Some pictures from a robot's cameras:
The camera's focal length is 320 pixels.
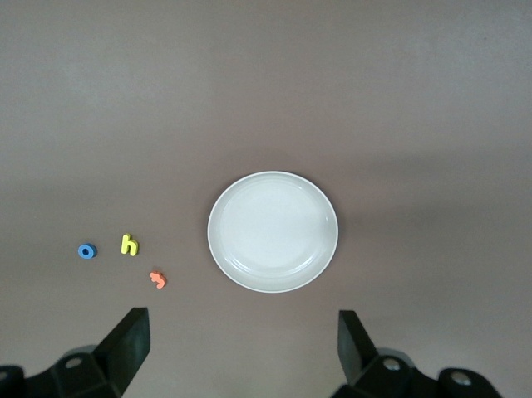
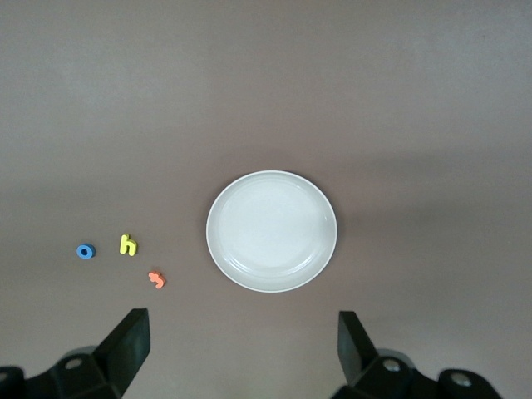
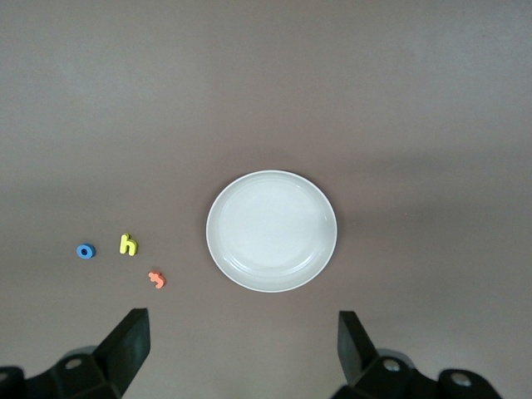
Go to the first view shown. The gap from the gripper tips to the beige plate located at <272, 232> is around 346mm.
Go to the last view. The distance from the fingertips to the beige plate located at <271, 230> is 344mm.
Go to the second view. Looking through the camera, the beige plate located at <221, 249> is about 508mm away.
